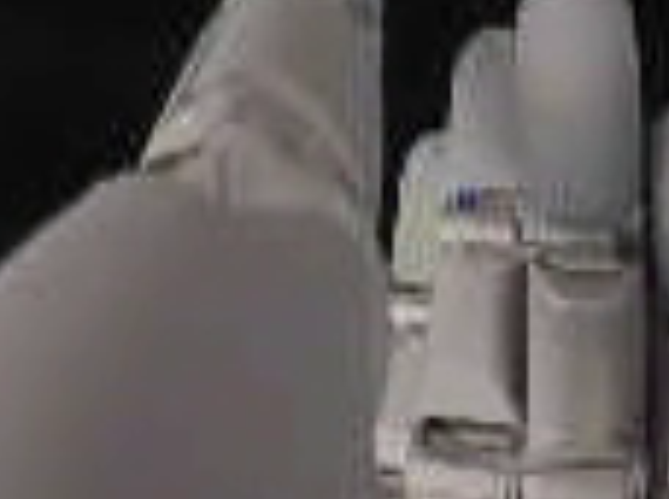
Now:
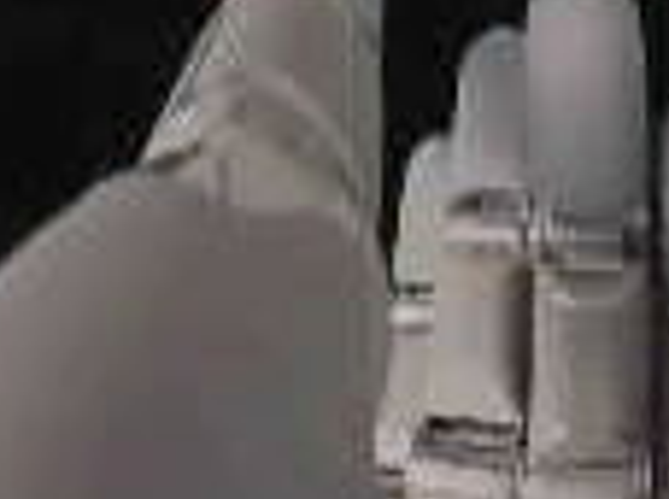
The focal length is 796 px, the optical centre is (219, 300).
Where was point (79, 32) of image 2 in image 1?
[101, 45]
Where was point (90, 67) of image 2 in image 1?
[114, 80]
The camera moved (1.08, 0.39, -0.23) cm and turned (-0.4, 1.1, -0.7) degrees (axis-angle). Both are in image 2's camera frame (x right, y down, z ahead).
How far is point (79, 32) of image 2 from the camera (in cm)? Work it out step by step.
In image 1: (101, 45)
Lens distortion: too large to triangulate
Depth by eye ≈ 79.5 cm
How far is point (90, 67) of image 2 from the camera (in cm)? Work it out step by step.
In image 1: (114, 80)
Lens distortion: too large to triangulate
Depth by eye ≈ 78.0 cm
